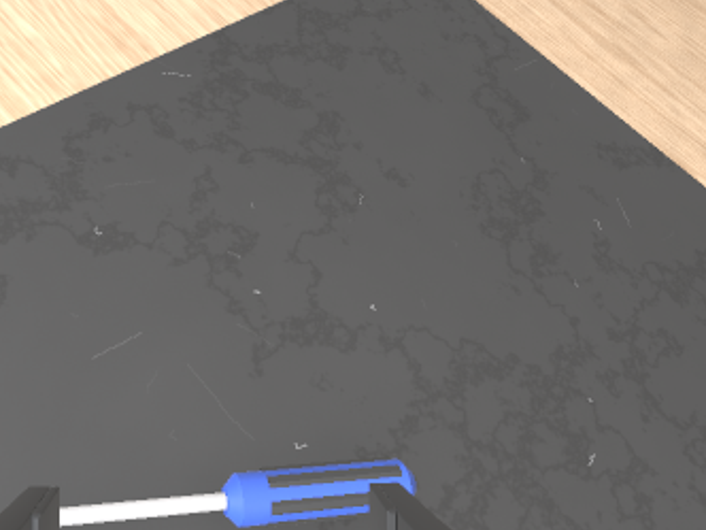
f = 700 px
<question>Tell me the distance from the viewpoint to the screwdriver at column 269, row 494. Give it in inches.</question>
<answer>roughly 6.7 in</answer>
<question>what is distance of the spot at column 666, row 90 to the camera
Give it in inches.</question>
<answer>roughly 62.3 in</answer>
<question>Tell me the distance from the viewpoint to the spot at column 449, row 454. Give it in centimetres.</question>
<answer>roughly 20.9 cm</answer>
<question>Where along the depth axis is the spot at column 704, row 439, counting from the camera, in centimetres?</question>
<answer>roughly 24.7 cm</answer>
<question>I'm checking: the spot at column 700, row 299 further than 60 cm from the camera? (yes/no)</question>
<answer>no</answer>
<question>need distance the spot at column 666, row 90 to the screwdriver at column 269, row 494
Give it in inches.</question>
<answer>roughly 63.5 in</answer>
